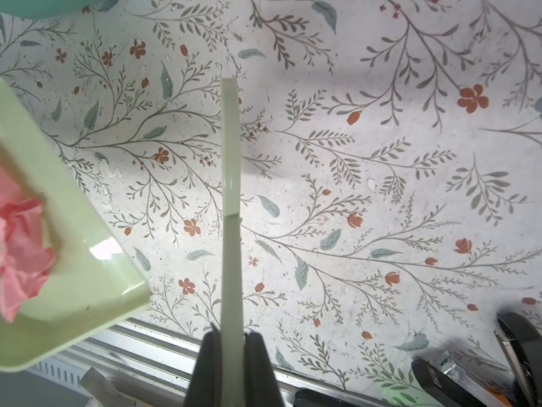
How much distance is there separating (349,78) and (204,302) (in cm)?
24.3

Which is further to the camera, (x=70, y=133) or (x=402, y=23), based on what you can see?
(x=70, y=133)

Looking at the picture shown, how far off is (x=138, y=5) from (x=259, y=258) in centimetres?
24.9

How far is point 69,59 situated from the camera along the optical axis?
26.3 centimetres

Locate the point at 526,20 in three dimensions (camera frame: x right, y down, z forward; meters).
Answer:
(0.167, -0.114, 0.206)

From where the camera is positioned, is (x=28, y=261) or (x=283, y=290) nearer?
(x=28, y=261)

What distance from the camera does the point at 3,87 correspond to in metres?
0.116

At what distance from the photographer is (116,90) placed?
26.2cm

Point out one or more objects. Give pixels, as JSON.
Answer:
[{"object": "pale sweeper", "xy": [230, 152]}]

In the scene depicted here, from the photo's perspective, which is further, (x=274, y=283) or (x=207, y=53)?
(x=274, y=283)

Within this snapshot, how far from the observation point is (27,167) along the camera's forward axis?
5.06 inches

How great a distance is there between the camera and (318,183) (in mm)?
253

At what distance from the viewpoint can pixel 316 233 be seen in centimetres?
26.4

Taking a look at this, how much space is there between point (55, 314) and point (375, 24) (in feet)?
0.939

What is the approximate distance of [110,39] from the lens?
0.252 metres

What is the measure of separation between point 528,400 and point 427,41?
268 millimetres

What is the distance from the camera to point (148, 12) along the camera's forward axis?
0.790ft

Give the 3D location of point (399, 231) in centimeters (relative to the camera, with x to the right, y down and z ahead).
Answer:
(10.3, 2.0, 25.1)
